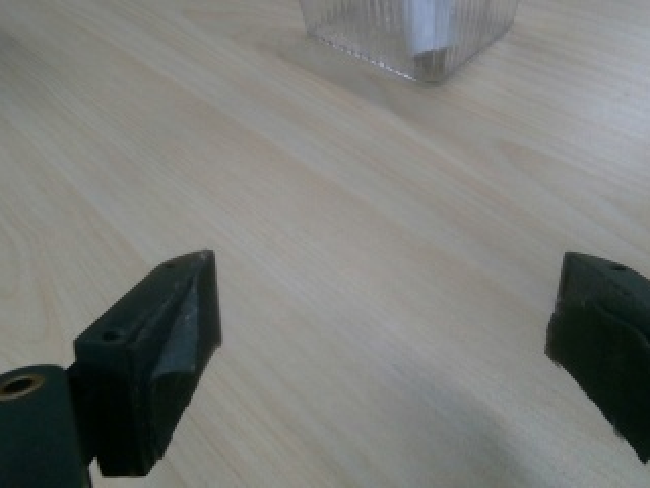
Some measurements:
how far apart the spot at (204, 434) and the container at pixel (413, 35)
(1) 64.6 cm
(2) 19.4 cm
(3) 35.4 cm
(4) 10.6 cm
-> 2
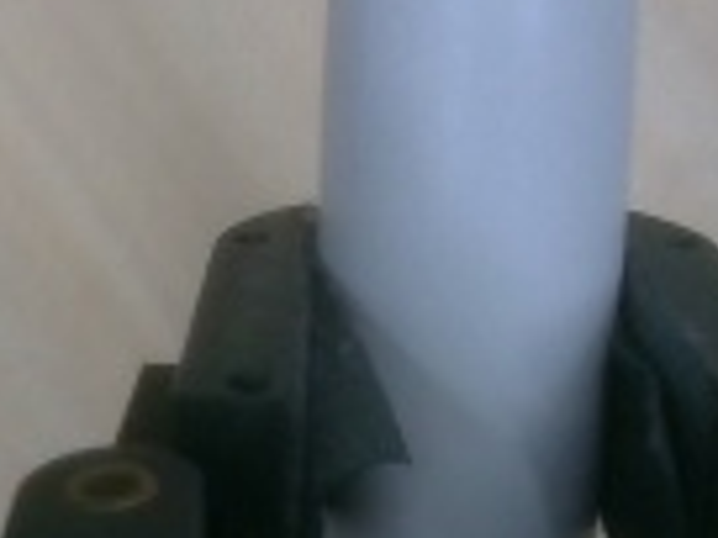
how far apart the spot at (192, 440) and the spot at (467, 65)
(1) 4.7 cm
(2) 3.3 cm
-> 2
